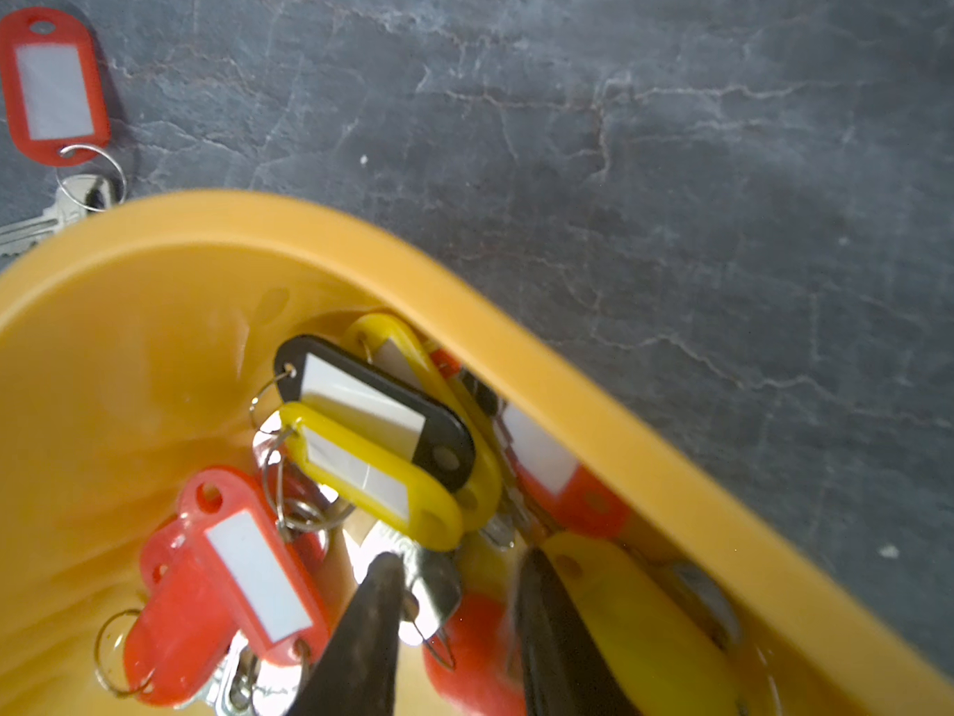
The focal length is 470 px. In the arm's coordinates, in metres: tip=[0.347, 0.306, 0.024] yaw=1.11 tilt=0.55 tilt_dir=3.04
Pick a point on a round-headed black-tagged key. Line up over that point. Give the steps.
Round-headed black-tagged key: at (397, 416)
Where the gripper would land: (466, 553)
Offset right in the picture ≈ -0.013 m
Offset up in the picture ≈ 0.028 m
Picture right, in the arm's axes = (cos(yaw), sin(yaw)) = (cos(1.11), sin(1.11)) = (0.445, 0.896)
Picture up, in the arm's axes = (-sin(yaw), cos(yaw)) = (-0.896, 0.445)
Move = offset right × picture right + offset up × picture up = -0.013 × (0.445, 0.896) + 0.028 × (-0.896, 0.445) = (-0.031, 0.001) m
Goal = tip + move = (0.347, 0.306) + (-0.031, 0.001) = (0.316, 0.307) m
Distance to move = √((-0.031)² + 0.001²) = 0.031 m
Lined up before the move (within 0.02 m)? 0.031 ≥ 0.02, so no
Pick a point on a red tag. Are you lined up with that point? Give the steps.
Red tag: at (44, 42)
Where the gripper would land: (466, 553)
Offset right in the picture ≈ -0.124 m
Offset up in the picture ≈ 0.118 m
Picture right, in the arm's axes = (cos(yaw), sin(yaw)) = (cos(1.11), sin(1.11)) = (0.445, 0.896)
Picture up, in the arm's axes = (-sin(yaw), cos(yaw)) = (-0.896, 0.445)
Move = offset right × picture right + offset up × picture up = -0.124 × (0.445, 0.896) + 0.118 × (-0.896, 0.445) = (-0.161, -0.059) m
Goal = tip + move = (0.347, 0.306) + (-0.161, -0.059) = (0.186, 0.247) m
Distance to move = √((-0.161)² + (-0.059)²) = 0.171 m
Lined up (within 0.02 m)? 0.171 ≥ 0.02, so no
